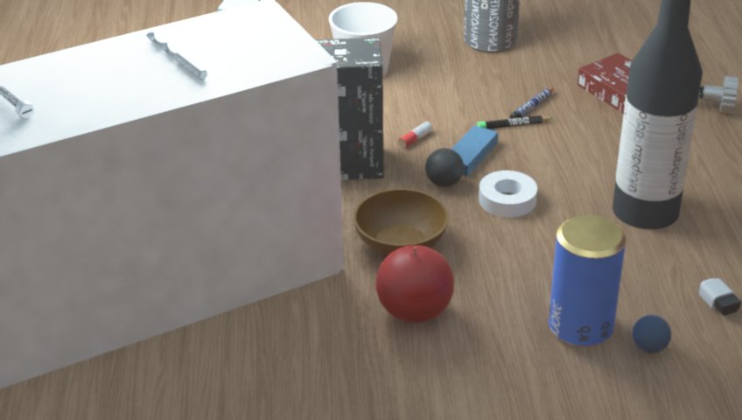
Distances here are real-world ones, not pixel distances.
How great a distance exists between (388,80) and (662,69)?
0.477m

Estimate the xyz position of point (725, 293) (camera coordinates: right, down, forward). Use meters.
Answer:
(0.366, 0.086, 1.293)

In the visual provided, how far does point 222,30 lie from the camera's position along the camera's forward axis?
1.267 meters

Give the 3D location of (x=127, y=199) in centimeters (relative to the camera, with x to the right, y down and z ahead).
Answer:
(-22.8, -1.0, 117.5)

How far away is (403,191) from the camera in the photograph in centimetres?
141.8

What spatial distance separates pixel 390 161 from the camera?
1530mm

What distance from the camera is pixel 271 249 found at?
1.295 meters

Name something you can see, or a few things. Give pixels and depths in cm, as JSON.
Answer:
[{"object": "can", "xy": [586, 280], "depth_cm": 120.4}]

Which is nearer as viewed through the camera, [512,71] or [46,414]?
[46,414]

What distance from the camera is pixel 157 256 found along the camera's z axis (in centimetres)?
122.8

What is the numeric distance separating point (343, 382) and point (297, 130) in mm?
250

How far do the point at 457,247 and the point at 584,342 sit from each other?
205mm

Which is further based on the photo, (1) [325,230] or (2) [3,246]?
(1) [325,230]

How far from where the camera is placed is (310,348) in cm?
126.3

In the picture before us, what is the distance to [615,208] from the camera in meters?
1.432

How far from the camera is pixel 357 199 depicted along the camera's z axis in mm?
1468

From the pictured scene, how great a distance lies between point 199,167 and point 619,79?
2.172ft

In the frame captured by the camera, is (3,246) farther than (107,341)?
No
